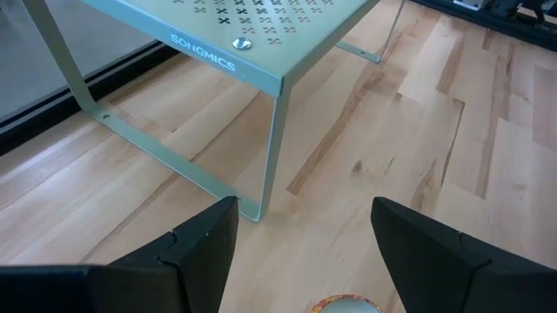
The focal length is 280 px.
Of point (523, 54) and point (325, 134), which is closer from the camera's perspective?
point (325, 134)

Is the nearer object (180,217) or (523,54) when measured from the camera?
(180,217)

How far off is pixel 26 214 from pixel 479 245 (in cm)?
29.8

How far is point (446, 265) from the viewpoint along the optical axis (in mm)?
66

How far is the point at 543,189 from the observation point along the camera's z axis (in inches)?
12.03

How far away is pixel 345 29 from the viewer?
16.9 centimetres

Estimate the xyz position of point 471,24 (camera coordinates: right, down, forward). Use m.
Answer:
(0.369, -0.261, 0.541)

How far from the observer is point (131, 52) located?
33.8 centimetres

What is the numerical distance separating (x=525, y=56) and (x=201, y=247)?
0.646 meters

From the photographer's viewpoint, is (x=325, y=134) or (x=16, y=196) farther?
(x=325, y=134)

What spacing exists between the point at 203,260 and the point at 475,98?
451 millimetres

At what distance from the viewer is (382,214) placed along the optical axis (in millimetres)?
98

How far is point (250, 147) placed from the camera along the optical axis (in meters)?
0.294

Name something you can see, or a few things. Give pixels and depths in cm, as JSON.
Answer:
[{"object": "green stand", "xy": [260, 52], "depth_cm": 13.3}]

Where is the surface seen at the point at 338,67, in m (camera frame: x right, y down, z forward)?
(0.081, -0.130, 0.400)

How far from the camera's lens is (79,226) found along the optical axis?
0.223 meters

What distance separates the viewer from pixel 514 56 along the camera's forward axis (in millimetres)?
482

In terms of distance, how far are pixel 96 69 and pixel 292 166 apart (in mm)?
256
